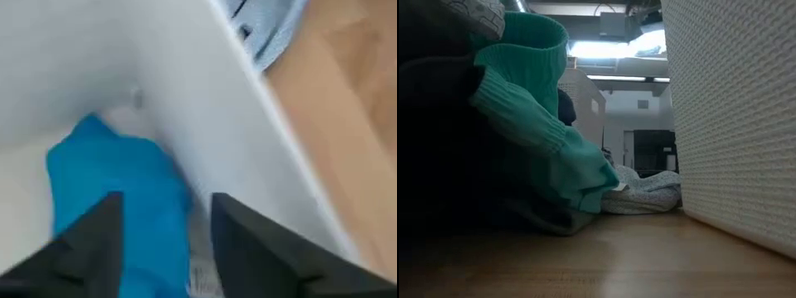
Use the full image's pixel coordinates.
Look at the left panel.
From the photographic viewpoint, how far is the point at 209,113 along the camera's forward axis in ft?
0.552

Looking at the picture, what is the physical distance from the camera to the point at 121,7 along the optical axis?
22.1cm

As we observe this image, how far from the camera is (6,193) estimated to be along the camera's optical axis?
11.78 inches

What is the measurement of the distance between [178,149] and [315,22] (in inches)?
8.03

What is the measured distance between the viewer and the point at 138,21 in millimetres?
216

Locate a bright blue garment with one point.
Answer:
(116, 185)

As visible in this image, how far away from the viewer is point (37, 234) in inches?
11.52

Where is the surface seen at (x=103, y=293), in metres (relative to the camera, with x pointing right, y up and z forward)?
(-0.020, -0.030, 0.072)

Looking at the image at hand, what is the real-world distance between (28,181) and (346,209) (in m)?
0.278

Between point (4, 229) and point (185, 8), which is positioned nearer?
point (185, 8)

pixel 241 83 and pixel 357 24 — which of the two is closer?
pixel 241 83

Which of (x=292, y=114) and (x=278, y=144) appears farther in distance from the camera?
(x=292, y=114)

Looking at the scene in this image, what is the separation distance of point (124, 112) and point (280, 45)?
15.3 centimetres

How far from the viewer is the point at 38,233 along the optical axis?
0.960ft

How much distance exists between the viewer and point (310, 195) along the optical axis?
111 mm

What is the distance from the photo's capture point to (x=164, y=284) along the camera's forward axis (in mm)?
243

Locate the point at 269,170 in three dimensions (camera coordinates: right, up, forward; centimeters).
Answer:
(2.5, -0.8, 13.5)

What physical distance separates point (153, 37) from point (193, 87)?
0.051 metres
